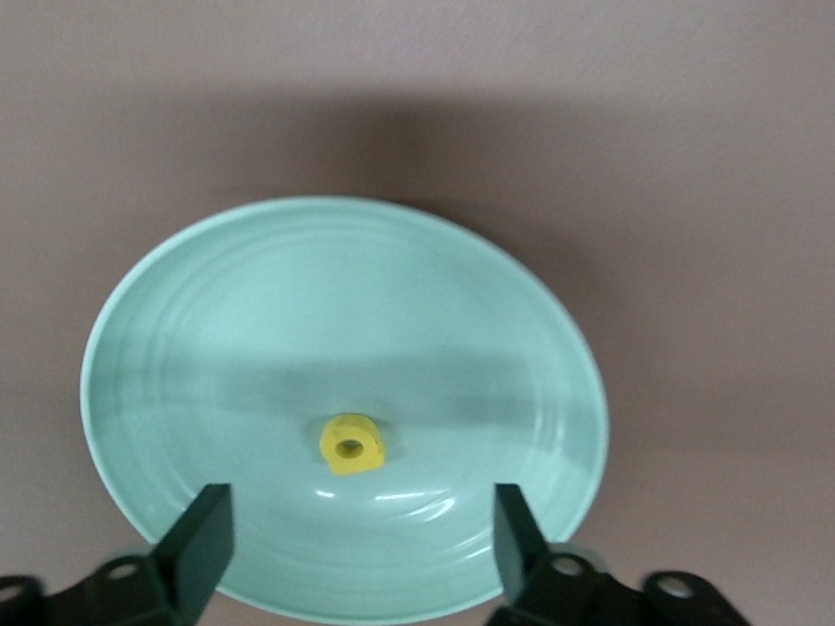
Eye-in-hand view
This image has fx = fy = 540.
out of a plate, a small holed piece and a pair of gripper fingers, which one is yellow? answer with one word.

piece

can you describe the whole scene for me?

a round, shiny mint-coloured plate rests on a plain brownish-grey surface, with a little yellow ring-like object on it. the dark fingers of a gripper come in at the bottom left and bottom right, and a soft shadow falls on the surface behind the plate.

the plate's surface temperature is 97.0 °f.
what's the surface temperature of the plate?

the plate's surface temperature is 97.0 °f.

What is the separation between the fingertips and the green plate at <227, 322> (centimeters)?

approximately 8.8 centimetres

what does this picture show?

a small yellow piece with a hole in it sits on a light teal plate, with two black gripper fingers reaching in from the bottom.

